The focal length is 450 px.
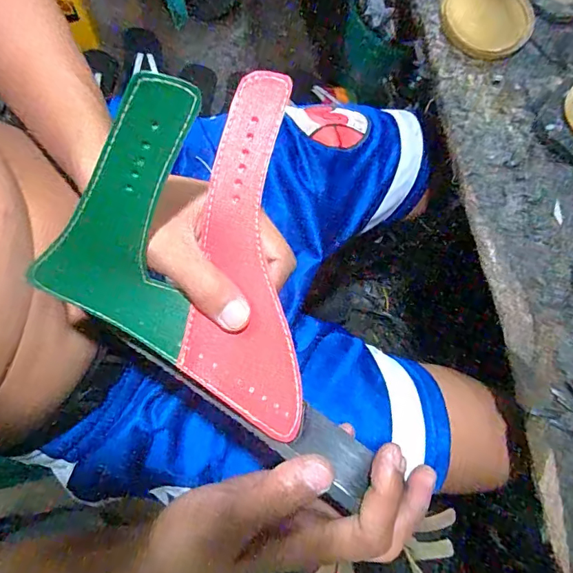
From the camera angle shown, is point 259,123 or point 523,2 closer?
point 259,123

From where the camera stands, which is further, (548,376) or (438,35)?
(438,35)

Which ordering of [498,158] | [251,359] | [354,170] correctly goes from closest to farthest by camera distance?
[251,359] < [498,158] < [354,170]

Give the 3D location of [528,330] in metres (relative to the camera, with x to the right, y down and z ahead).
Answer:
(0.219, 0.040, 0.404)

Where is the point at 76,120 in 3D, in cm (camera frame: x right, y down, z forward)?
(-14.1, -11.1, 29.9)

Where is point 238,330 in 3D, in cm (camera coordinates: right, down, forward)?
(-2.6, 2.3, 23.9)

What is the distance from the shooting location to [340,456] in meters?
0.222

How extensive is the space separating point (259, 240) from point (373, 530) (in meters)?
0.153

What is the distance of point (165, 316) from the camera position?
0.251 m

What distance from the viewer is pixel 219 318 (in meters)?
0.237

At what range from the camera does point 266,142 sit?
244 mm

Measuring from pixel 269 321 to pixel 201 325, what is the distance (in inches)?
1.53

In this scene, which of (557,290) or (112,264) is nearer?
(112,264)

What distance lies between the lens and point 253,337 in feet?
0.786

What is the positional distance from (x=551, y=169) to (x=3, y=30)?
0.461 meters

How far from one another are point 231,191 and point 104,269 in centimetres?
8.1

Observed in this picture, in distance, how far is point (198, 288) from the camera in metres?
0.236

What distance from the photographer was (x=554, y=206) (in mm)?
421

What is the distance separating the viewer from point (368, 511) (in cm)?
20.4

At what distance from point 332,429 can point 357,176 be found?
349mm

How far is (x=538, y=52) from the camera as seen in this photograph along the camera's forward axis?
467mm

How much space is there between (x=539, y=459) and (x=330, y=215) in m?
0.302

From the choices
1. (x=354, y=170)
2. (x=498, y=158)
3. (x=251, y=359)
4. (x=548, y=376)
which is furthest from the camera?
(x=354, y=170)
